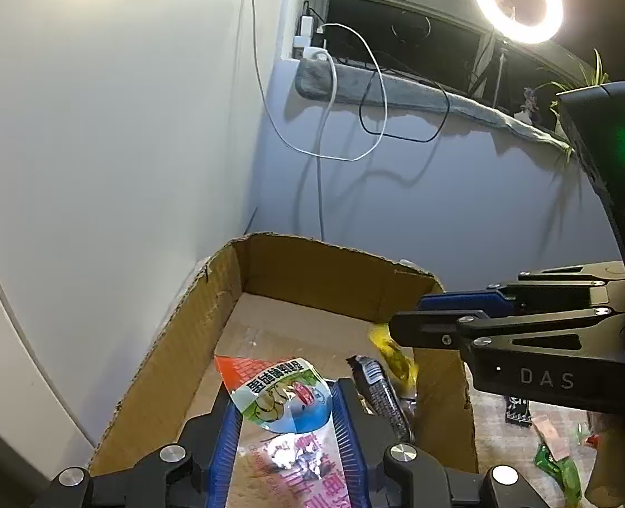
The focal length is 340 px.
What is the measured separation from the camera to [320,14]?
43.38 inches

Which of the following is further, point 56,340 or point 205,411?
point 205,411

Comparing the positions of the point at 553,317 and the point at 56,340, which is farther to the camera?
the point at 56,340

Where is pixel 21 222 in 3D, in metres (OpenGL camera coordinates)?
(-0.111, 0.017, -0.097)

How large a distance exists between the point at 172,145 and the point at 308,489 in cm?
24.6

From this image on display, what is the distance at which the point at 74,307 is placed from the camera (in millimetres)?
143

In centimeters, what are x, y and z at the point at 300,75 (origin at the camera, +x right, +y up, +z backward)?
(-1.7, 33.8, -58.5)

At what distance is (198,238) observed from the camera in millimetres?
361

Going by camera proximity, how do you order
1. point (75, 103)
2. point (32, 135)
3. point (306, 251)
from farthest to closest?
point (306, 251) → point (75, 103) → point (32, 135)

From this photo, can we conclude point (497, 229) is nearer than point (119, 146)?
No

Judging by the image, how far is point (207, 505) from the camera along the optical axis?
5.7 centimetres

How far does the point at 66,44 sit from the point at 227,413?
157 millimetres

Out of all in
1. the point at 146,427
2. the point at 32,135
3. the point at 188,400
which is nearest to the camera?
the point at 32,135

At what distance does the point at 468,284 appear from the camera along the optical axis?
0.814 metres

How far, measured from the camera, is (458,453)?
0.148m

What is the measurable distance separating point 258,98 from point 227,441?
533 millimetres

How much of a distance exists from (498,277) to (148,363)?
33.62 inches

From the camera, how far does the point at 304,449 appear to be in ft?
0.503

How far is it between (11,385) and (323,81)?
641 millimetres

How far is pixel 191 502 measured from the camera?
0.056m

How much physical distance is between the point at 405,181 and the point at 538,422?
55.7 cm

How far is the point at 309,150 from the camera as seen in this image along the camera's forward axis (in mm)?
677

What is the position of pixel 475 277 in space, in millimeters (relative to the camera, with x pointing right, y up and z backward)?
(412, -48, -799)
